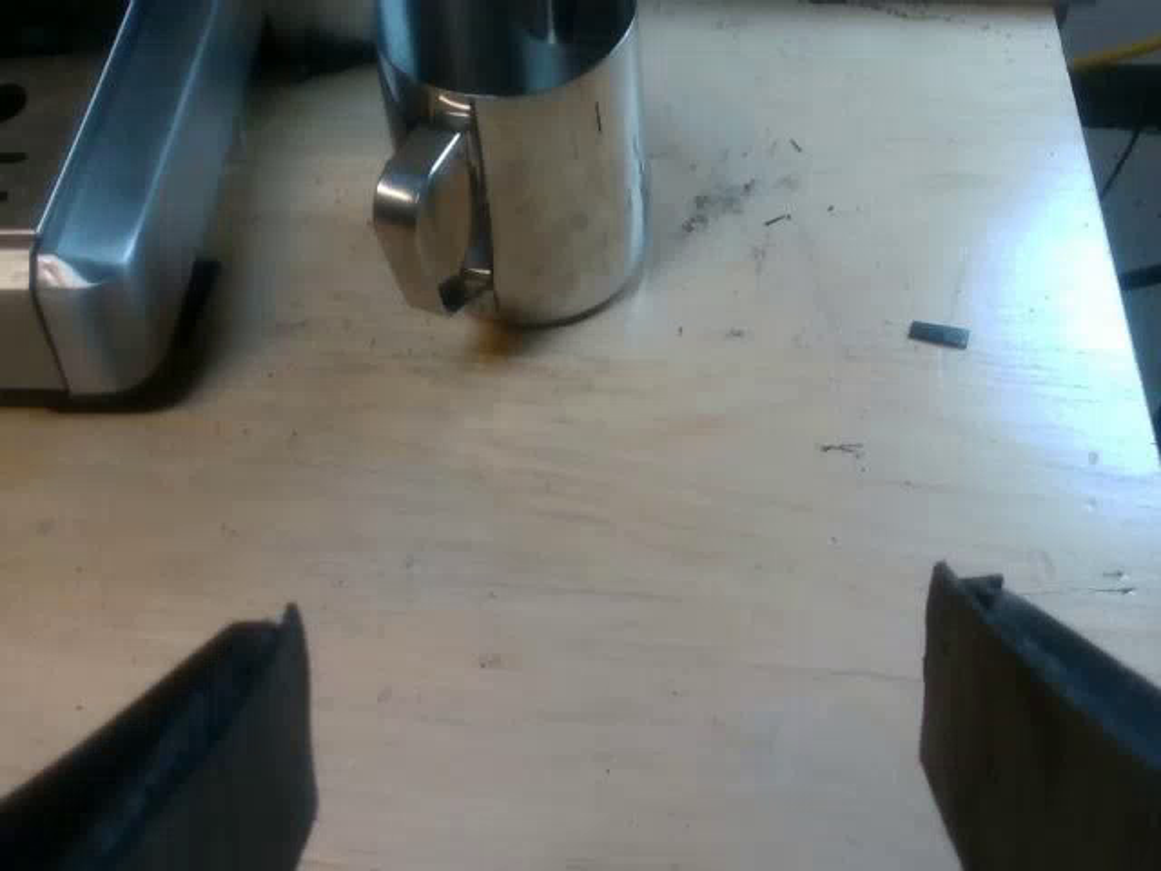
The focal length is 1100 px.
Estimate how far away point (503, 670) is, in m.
0.28
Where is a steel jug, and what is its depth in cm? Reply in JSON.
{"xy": [545, 164], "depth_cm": 30.4}
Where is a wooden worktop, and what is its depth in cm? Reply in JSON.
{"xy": [726, 490], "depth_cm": 31.2}
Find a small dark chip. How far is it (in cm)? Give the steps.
Position in the image: (938, 334)
Edge pixels: (907, 330), (966, 339)
Span in pixels = sqrt((966 - 907)^2 + (339 - 330)^2) = 60 px
Actual span: about 1.8 cm
Depth = focal length * actual span / span in pixels = 1100 * 1.8 / 60 = 33.0 cm
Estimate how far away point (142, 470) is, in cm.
32.5
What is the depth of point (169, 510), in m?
0.32
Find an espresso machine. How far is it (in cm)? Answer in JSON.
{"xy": [127, 200], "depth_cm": 31.5}
